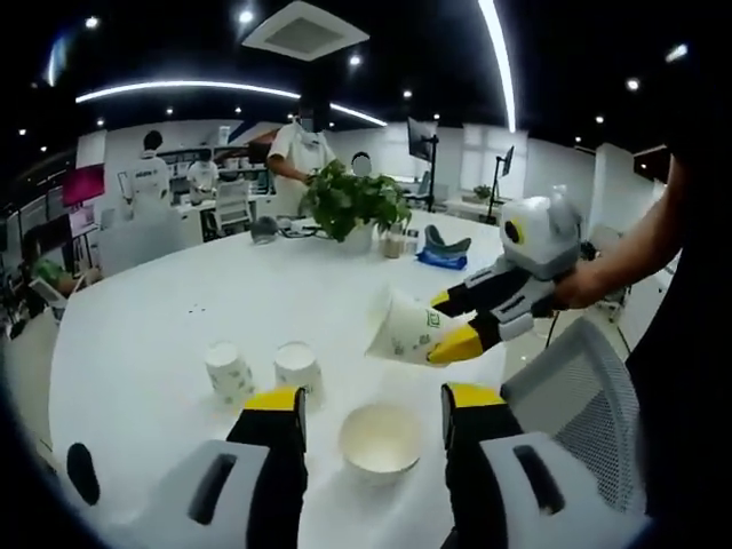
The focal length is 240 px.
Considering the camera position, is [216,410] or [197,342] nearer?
[216,410]

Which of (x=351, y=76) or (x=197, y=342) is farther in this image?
(x=351, y=76)

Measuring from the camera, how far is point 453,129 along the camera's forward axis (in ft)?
16.27

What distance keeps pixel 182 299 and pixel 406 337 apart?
0.61 metres

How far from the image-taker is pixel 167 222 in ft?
2.60

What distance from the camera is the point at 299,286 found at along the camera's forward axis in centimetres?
62.2

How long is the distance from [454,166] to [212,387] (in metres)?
6.08

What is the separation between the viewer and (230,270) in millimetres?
685

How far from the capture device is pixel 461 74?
9.138ft

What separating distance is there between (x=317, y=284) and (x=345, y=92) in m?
5.08

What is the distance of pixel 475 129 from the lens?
4.68 metres

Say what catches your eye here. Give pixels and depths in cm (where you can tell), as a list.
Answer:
- potted green plant (352, 199): 76.7 cm
- white counter (149, 320)
- cup (403, 328): 20.0 cm

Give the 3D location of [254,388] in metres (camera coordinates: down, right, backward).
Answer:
(0.160, -0.164, -0.283)

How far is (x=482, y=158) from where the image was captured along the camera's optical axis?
189.50 inches

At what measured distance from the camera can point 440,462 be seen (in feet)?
0.71

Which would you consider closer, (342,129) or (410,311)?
(410,311)

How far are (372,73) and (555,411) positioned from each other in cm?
475.6

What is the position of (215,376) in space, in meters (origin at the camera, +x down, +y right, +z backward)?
(0.126, -0.192, -0.233)
